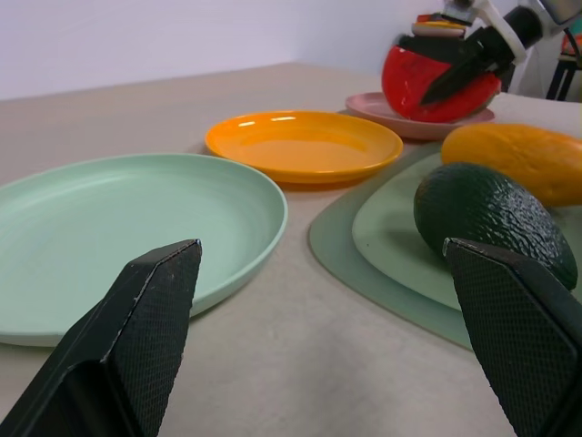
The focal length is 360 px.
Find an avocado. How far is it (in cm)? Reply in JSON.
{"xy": [491, 223], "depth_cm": 16.0}
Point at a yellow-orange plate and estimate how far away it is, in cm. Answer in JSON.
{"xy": [304, 143], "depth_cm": 37.3}
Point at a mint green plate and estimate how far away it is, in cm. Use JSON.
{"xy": [117, 227], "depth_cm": 22.1}
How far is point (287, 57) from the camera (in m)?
0.834
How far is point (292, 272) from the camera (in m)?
0.186
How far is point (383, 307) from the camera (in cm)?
16.5
